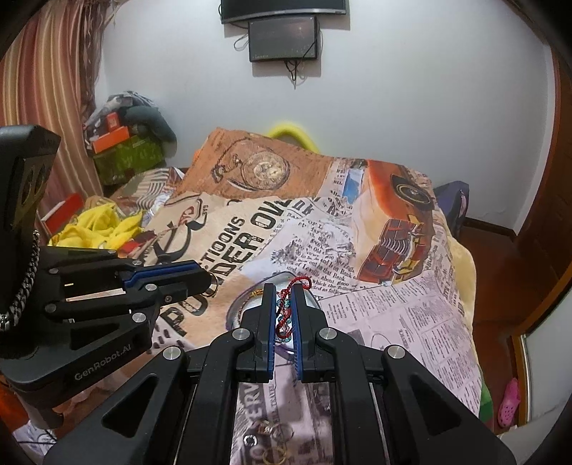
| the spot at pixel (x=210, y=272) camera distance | 29 centimeters. |
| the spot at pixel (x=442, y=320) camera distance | 21 centimeters. |
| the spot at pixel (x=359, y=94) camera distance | 101 centimeters. |
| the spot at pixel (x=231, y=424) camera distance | 5 centimeters. |
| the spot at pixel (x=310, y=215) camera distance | 38 centimeters. |
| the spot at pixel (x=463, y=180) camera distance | 109 centimeters. |
